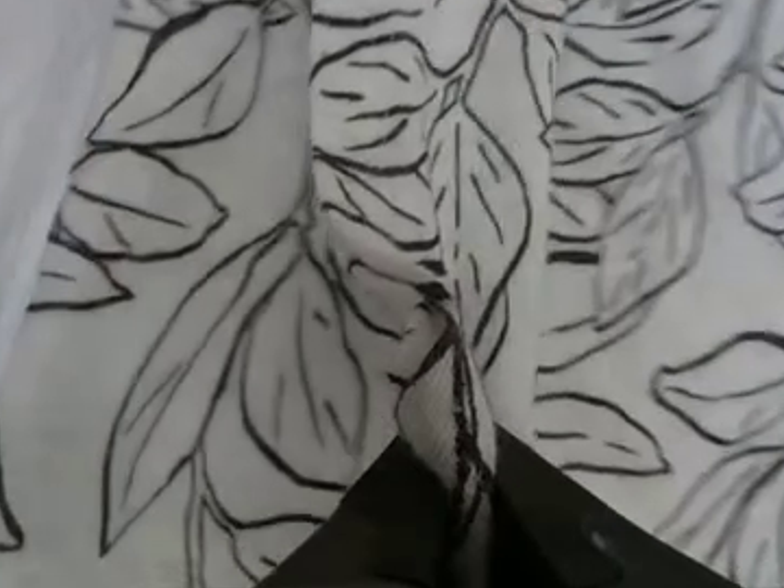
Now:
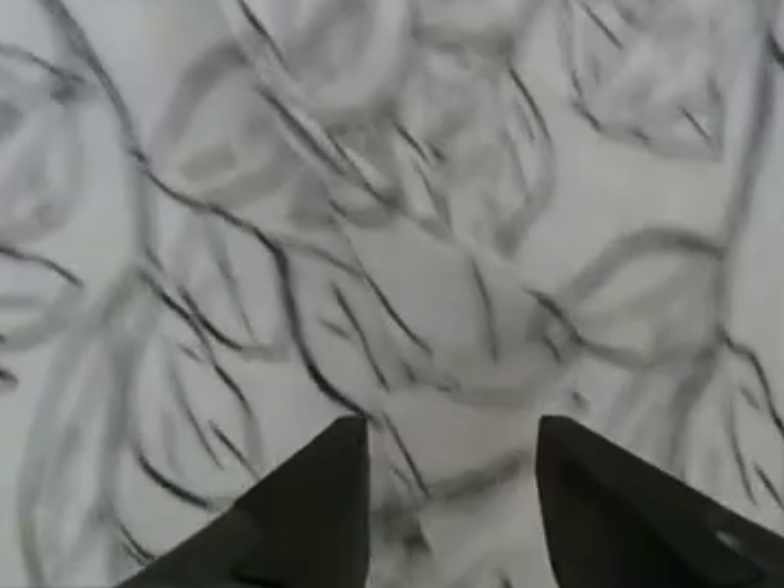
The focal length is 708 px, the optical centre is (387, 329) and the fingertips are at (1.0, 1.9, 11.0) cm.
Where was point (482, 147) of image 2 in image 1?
[646, 201]
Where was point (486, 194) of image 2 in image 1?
[638, 249]
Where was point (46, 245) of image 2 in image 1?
[204, 159]
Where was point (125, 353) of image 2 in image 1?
[256, 302]
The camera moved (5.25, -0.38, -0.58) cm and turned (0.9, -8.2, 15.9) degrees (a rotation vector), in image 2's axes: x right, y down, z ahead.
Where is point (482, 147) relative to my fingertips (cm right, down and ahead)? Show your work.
Match in image 1: (646, 201)
Lens distortion: small
Corrected for the turn = (646, 201) rotated by (-0.9, 8.2, -15.9) degrees = (718, 121)
Shift in x = 718 - 482 = 236 px
Pixels from centre = 718 - 387 = 331 px
Depth = (focal length * move right - pixels from centre * move ahead) / shift = (708 * 5.25 - 331 * (-0.58)) / 236 = (3717 - (-191.98)) / 236 = 3908.98 / 236 = 16.6 cm
Right of the camera = (x - centre x) * depth / focal length = (482 - 387) * 16.6 / 708 = 2.2 cm
Down from the camera = (y - centre y) * depth / focal length = (147 - 329) * 16.6 / 708 = -4.3 cm
Offset = (right, down, depth) - fingertips = (2.2, -4.3, 16.6) - (1.0, 1.9, 11.0) = (1.2, -6.2, 5.6) cm
Is that point where the fingertips would close? no
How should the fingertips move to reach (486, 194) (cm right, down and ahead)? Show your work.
Match in image 1: (638, 249)
Lens distortion: small
Corrected for the turn = (638, 249) rotated by (-0.9, 8.2, -15.9) degrees = (724, 172)
Shift in x = 724 - 486 = 238 px
Pixels from centre = 724 - 387 = 337 px
Depth = (focal length * move right - pixels from centre * move ahead) / shift = (708 * 5.25 - 337 * (-0.58)) / 238 = (3717 - (-195.46)) / 238 = 3912.46 / 238 = 16.4 cm
Right of the camera = (x - centre x) * depth / focal length = (486 - 387) * 16.4 / 708 = 2.3 cm
Down from the camera = (y - centre y) * depth / focal length = (194 - 329) * 16.4 / 708 = -3.1 cm
Offset = (right, down, depth) - fingertips = (2.3, -3.1, 16.4) - (1.0, 1.9, 11.0) = (1.3, -5.0, 5.4) cm
Is that point where the fingertips would close? no
